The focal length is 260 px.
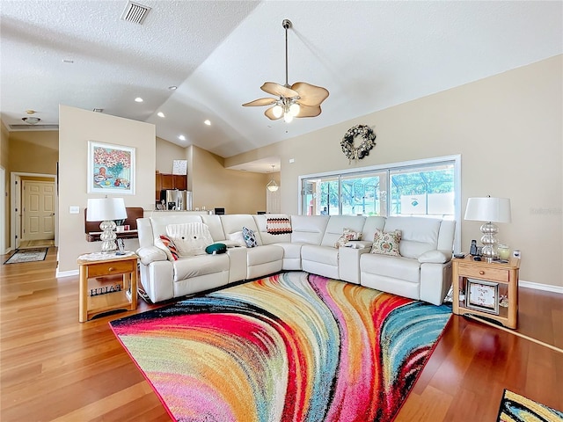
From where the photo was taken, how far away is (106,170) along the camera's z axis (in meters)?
4.73

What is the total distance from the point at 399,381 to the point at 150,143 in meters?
5.56

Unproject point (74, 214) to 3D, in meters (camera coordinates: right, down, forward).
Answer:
(-3.57, 0.05, 4.41)

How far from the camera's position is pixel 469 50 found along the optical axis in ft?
11.1

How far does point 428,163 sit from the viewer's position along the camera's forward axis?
4.47 meters

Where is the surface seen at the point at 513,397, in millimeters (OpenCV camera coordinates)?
(1363, 1099, 1508)

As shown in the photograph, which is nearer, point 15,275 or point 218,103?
point 15,275

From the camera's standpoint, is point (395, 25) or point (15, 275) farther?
point (15, 275)

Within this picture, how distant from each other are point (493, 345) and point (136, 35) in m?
5.00

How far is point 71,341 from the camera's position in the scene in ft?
6.98

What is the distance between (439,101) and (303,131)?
299 cm

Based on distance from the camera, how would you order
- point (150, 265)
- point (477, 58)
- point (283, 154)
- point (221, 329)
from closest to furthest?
1. point (221, 329)
2. point (150, 265)
3. point (477, 58)
4. point (283, 154)

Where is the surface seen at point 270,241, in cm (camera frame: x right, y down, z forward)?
(-20, 56, 470)

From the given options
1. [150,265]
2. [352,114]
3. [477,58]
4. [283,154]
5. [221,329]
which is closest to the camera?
[221,329]

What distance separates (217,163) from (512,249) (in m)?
7.99

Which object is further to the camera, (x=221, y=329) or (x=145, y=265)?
(x=145, y=265)

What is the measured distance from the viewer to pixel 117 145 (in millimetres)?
4855

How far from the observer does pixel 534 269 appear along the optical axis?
11.5ft

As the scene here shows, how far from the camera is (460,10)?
284cm

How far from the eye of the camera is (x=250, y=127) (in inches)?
262

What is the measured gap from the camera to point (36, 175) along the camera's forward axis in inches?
267

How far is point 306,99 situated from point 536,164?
3.26 meters

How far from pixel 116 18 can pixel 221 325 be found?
356 cm
